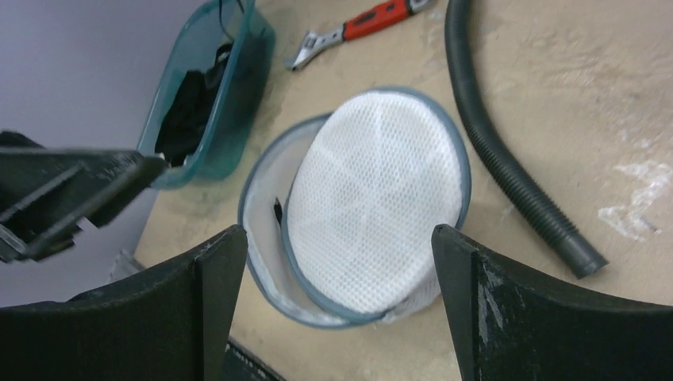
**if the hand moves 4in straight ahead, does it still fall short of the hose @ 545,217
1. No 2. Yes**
1.

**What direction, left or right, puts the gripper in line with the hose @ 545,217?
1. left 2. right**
2.

